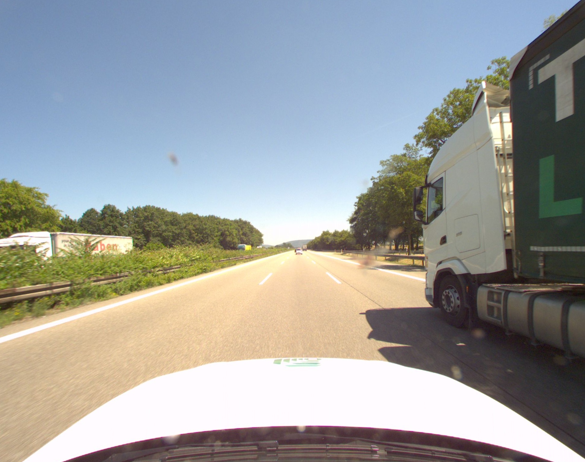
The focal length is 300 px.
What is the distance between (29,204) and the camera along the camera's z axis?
3171 centimetres

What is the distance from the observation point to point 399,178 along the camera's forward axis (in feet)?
121

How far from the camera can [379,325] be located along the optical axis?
18.4 feet

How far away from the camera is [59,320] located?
260 inches

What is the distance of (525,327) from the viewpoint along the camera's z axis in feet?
12.2

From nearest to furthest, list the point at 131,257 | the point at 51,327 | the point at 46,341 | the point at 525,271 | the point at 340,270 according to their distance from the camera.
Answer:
the point at 525,271, the point at 46,341, the point at 51,327, the point at 131,257, the point at 340,270

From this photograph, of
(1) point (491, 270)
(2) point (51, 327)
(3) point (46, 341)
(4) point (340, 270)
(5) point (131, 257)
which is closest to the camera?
(1) point (491, 270)

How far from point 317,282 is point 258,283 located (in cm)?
264

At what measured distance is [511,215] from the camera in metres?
3.99

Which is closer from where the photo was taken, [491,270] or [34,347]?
[491,270]

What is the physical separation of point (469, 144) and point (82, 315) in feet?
29.5

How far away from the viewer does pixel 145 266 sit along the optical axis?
1247 centimetres

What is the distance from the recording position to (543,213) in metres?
3.48

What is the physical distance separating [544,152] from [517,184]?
1.70ft

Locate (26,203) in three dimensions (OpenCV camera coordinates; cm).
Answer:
(-2803, -283, 3144)

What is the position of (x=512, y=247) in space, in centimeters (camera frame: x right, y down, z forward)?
(294, 23, 396)

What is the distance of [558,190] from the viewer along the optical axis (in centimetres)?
328

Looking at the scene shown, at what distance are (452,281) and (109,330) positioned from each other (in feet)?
21.8

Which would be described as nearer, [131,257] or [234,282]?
[131,257]

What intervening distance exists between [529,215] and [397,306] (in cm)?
435

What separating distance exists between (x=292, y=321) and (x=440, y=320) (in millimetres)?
3030

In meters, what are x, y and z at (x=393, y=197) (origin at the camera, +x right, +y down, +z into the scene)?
(12.94, -4.13, 38.49)

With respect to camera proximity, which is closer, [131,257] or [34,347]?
[34,347]
